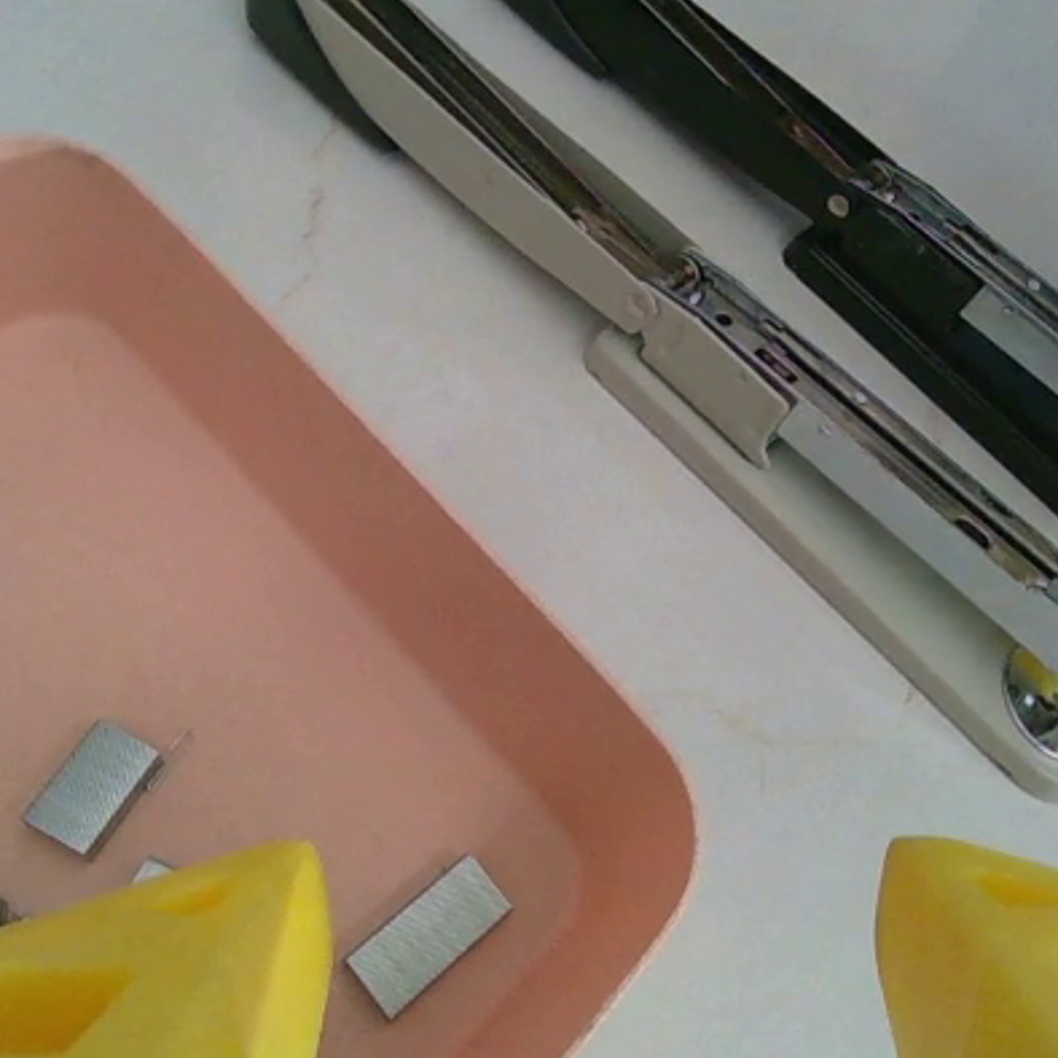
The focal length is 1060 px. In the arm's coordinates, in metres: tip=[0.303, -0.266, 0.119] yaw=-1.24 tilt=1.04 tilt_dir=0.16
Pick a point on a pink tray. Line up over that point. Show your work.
Pink tray: pixel (132, 191)
Where the gripper would land: (444, 1022)
Gap right in the image ≈ -0.072 m
Gap up in the image ≈ 0.129 m
Image right, in the arm's axes = (cos(yaw), sin(yaw)) = (cos(-1.24), sin(-1.24)) = (0.325, -0.946)
Image up, in the arm's axes = (-sin(yaw), cos(yaw)) = (0.946, 0.325)
Move = gap right × image right + gap up × image up = -0.072 × (0.325, -0.946) + 0.129 × (0.946, 0.325) = (0.099, 0.110) m
Goal = tip + move = (0.303, -0.266) + (0.099, 0.110) = (0.402, -0.156) m
Distance to move = √(0.099² + 0.110²) = 0.148 m
Lined up before the move (within 0.02 m)? 0.148 ≥ 0.02, so no
